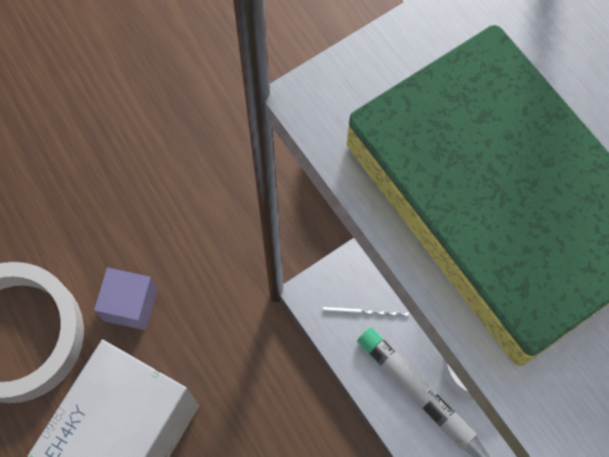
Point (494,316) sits 32.7 cm from the camera.
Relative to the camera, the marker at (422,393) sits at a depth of 62.4 cm.
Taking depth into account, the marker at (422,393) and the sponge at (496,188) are 31.6 cm apart.
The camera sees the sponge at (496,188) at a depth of 33.5 cm.
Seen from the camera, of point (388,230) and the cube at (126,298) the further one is the cube at (126,298).
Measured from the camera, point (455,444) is 62.7 cm away.
